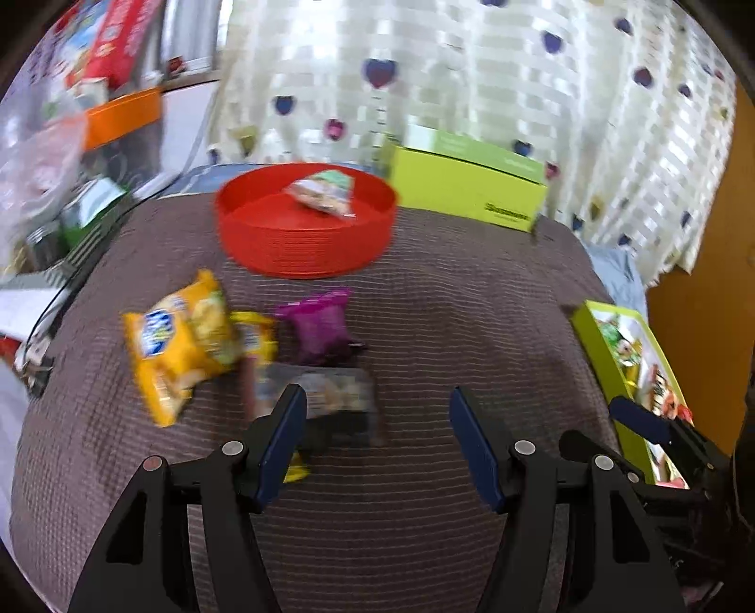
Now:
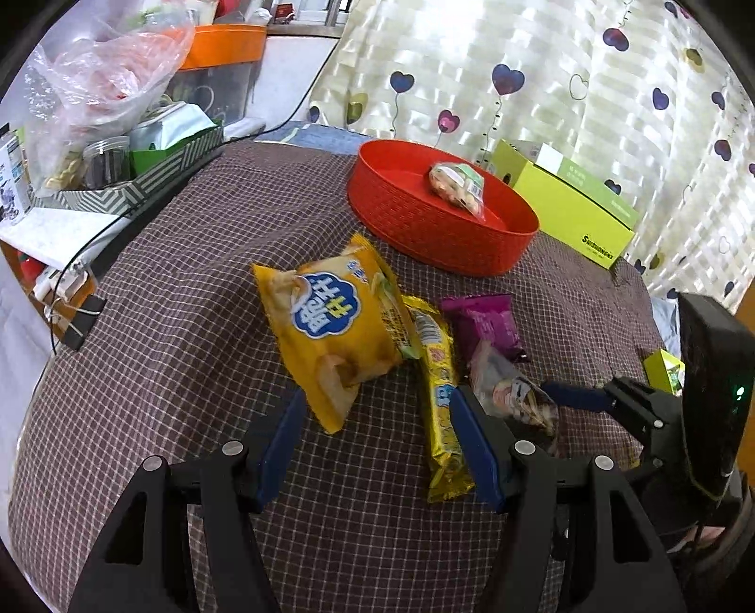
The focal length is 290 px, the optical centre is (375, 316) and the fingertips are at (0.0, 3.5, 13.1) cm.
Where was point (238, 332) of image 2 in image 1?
[125, 364]
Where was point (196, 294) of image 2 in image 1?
[101, 342]
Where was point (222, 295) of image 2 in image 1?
[114, 340]
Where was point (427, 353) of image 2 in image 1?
[246, 358]
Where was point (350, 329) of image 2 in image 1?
[168, 349]
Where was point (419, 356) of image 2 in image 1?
[234, 361]
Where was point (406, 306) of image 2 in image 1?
[232, 321]
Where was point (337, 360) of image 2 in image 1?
[161, 373]
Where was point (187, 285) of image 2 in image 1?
[96, 336]
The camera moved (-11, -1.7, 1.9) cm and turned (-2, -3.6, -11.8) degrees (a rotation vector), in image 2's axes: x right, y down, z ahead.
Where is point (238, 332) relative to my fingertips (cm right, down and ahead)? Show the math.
In image 1: (125, 364)
Lens distortion: too large to triangulate
Depth ≈ 16.3 cm
Right of the camera ≈ -8.4 cm
Down from the camera ≈ 1.0 cm
Offset = (right, down, depth) - fingertips = (-8.4, 1.0, 16.3) - (0.0, 3.5, 13.1) = (-8.4, -2.5, 3.2) cm
Between the fingers? no
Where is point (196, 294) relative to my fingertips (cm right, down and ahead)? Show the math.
In image 1: (101, 342)
Lens distortion: too large to triangulate
Depth ≈ 16.3 cm
Right of the camera ≈ -11.7 cm
Down from the camera ≈ -1.4 cm
Offset = (right, down, depth) - fingertips = (-11.7, -1.4, 16.3) - (0.0, 3.5, 13.1) = (-11.7, -4.9, 3.2) cm
Between the fingers? no
